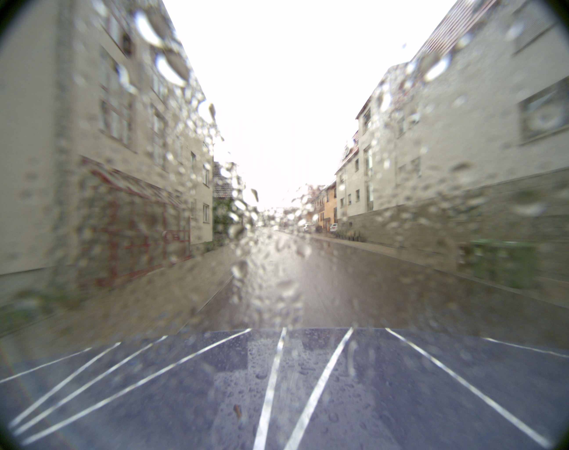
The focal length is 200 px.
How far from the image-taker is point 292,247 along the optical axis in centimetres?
1448

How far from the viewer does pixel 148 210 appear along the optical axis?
5805 millimetres

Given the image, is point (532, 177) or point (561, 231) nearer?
point (561, 231)

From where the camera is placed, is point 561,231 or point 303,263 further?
point 303,263

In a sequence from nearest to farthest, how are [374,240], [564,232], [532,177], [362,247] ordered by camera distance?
[564,232], [532,177], [362,247], [374,240]

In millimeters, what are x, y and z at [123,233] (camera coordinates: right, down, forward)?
(-3868, 144, 4764)

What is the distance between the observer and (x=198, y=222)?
12.7 metres

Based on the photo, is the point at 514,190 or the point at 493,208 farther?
the point at 493,208

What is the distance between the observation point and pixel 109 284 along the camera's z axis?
14.3 feet

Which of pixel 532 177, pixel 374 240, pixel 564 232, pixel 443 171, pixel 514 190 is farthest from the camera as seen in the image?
pixel 374 240

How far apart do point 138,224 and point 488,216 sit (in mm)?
11107

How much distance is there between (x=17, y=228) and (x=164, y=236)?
3283 millimetres

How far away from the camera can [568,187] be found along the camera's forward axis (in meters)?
5.01

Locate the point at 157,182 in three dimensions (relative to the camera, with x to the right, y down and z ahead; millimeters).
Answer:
(-4872, -1695, 7611)

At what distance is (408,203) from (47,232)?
13778mm

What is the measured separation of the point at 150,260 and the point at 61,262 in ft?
6.14

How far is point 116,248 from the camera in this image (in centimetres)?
458

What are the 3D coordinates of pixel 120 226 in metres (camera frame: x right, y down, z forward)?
(-3.90, -0.01, 4.73)

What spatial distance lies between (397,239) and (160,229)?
1230 centimetres

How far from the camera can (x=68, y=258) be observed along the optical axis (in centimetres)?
419

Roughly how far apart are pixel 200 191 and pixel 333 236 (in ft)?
58.4

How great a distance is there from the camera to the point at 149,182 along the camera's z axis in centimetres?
707

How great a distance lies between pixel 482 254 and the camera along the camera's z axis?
5330mm
